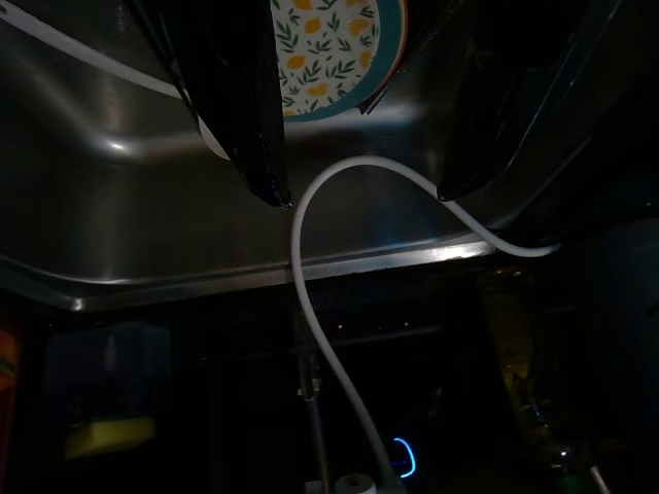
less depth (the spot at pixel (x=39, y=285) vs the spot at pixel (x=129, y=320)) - the spot at pixel (x=39, y=285)
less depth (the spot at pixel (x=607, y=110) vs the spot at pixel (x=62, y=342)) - the spot at pixel (x=607, y=110)
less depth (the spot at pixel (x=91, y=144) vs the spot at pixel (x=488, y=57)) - the spot at pixel (x=488, y=57)
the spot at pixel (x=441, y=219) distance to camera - 49 centimeters
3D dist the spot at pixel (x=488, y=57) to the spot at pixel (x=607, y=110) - 29 centimeters
